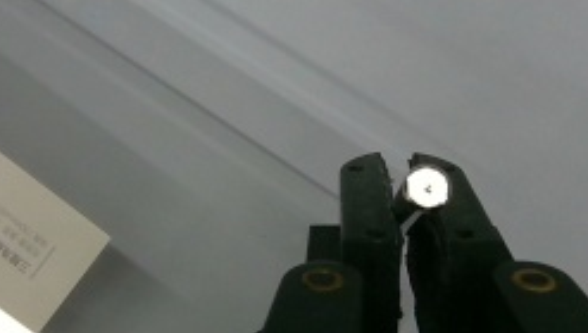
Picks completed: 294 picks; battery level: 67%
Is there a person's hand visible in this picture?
No
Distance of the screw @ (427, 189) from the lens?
Approx. 86 millimeters
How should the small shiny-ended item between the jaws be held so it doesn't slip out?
Gently but firmly, around its sides
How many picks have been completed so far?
294 picks
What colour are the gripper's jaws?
Black
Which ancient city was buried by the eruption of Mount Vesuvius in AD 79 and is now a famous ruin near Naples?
Pompeii was buried by the eruption of Mount Vesuvius in AD 79.
